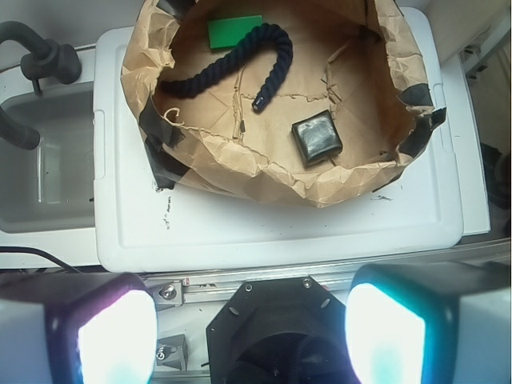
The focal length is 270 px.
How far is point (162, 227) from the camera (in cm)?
29.8
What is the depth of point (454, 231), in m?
0.281
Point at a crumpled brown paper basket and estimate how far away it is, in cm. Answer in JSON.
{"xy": [264, 172], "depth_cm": 17.5}
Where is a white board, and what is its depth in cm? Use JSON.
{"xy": [264, 232], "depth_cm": 29.1}
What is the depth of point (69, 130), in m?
0.328
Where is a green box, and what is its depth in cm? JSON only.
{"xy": [234, 30], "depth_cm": 29.2}
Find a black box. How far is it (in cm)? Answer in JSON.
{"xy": [316, 139], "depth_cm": 27.4}
